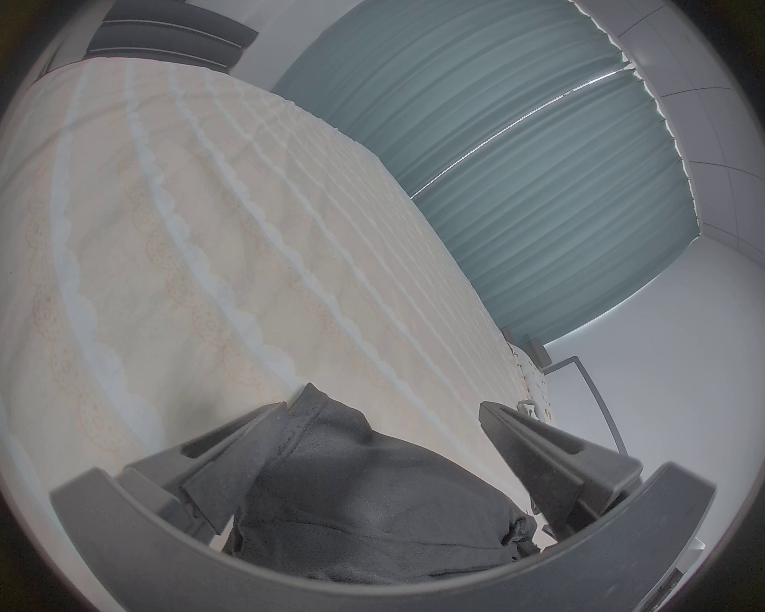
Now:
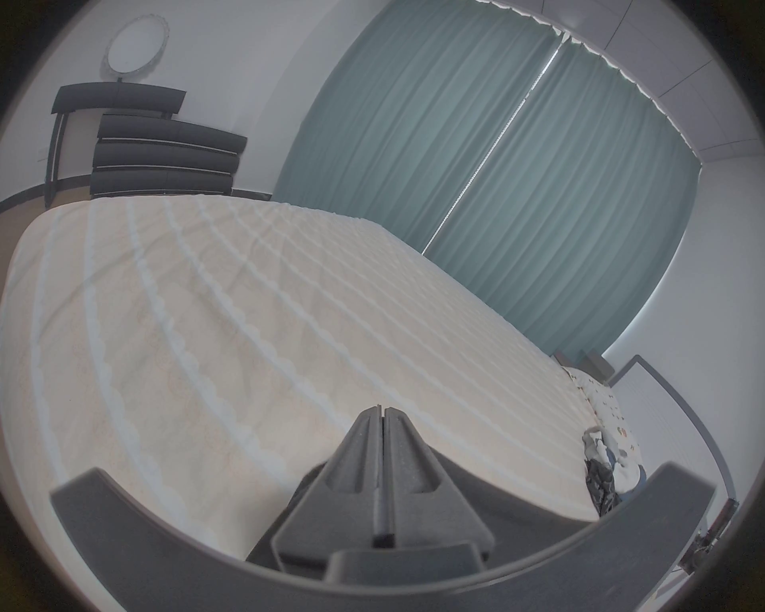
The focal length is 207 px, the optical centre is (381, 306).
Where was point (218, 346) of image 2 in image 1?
[216, 216]
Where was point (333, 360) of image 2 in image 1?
[339, 264]
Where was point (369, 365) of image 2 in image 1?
[371, 280]
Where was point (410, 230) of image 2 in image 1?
[404, 172]
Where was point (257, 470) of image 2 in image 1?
[260, 370]
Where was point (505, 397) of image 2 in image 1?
[469, 347]
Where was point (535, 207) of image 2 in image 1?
[531, 193]
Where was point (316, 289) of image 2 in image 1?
[322, 191]
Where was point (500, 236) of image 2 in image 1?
[489, 208]
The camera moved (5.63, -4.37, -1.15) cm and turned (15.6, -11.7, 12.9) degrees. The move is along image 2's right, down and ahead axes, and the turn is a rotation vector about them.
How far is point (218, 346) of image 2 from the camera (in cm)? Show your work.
Same point in image 1: (216, 216)
Lens distortion: too large to triangulate
Estimated depth ≈ 17.1 cm
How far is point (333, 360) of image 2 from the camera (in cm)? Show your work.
Same point in image 1: (339, 264)
Lens distortion: small
With the camera's turn undone = (339, 264) rotated by (-15.6, 11.7, -12.9) degrees = (380, 326)
Shift in x = 380 - 333 = 47 px
Pixels from centre = 380 - 381 = -1 px
Depth = (focal length * move right - pixels from centre * move ahead) / shift = (207 * 5.63 - (-1) * (-1.15)) / 47 = (1165.41 - 1.15) / 47 = 1164.26 / 47 = 24.8 cm
